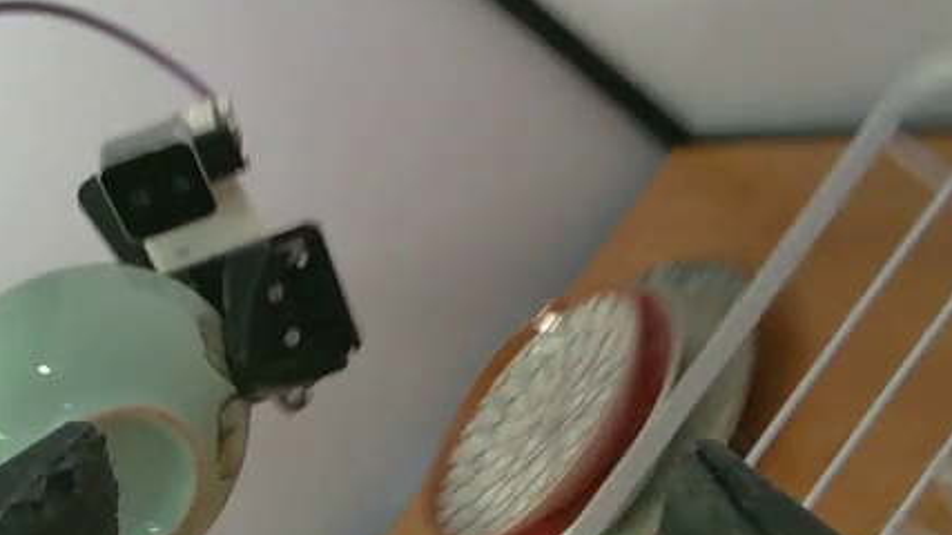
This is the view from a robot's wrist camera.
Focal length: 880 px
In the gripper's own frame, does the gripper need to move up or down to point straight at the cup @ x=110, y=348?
down

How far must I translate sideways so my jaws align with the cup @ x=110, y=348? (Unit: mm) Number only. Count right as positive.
-92

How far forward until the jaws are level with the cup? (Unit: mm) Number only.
149

